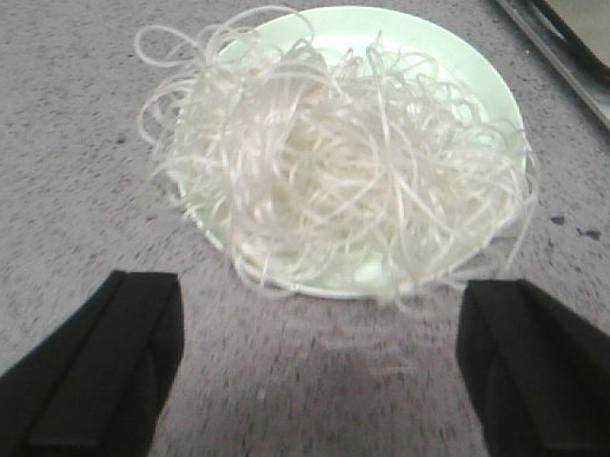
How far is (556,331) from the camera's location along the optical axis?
0.091 meters

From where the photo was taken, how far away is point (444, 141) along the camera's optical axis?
0.876 ft

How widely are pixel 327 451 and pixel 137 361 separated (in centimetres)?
18.2

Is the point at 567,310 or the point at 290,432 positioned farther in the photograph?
the point at 290,432

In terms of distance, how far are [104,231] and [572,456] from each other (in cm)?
26.9

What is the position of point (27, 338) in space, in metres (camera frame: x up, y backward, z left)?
(-0.050, -0.280, 0.128)

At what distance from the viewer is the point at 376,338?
27.1 cm

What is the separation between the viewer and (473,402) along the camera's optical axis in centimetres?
10.3

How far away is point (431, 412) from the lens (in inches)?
10.03

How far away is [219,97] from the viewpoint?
0.318 m

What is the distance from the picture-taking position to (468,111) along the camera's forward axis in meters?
0.318

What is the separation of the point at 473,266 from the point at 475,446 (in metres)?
0.082

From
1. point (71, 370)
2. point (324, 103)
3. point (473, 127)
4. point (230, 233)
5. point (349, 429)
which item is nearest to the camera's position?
point (71, 370)

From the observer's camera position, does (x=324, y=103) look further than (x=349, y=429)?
No

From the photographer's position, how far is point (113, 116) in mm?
340

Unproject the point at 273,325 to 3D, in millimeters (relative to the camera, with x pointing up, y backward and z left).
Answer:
(-45, -276, 14)

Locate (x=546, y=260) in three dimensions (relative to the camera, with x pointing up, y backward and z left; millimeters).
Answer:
(-16, -283, -119)

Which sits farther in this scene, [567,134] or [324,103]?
[567,134]

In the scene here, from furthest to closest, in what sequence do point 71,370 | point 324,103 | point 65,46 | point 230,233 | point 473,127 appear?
1. point 65,46
2. point 473,127
3. point 230,233
4. point 324,103
5. point 71,370

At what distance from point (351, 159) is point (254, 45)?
5.47 inches

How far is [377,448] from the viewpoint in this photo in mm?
250

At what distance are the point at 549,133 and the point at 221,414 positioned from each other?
0.740ft

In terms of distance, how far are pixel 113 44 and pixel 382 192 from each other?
22.5 centimetres
